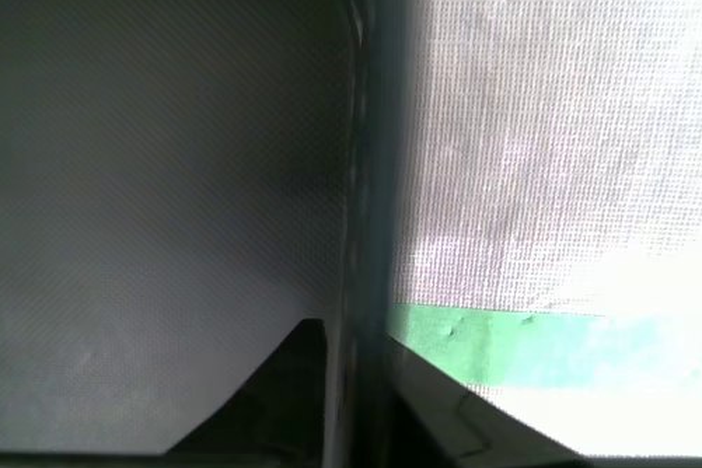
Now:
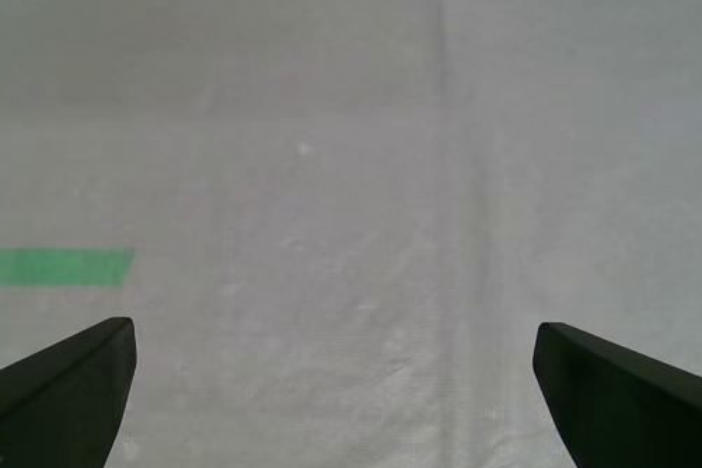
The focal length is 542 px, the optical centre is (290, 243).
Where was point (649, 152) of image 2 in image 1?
out of view
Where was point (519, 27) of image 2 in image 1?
out of view
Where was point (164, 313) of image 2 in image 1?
out of view
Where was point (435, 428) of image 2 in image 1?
out of view
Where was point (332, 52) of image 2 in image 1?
out of view
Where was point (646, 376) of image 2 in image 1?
on the gripper
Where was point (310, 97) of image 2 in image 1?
out of view
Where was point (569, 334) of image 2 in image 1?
on the gripper
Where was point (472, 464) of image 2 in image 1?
out of view
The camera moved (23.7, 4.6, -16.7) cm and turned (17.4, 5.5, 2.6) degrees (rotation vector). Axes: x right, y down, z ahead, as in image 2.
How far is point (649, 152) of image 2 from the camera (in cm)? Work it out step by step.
Match in image 1: out of view, so can't triangulate
Depth by eye: about 27.9 cm
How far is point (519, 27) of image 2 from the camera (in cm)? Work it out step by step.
Match in image 1: out of view, so can't triangulate
Depth by eye: about 28.1 cm
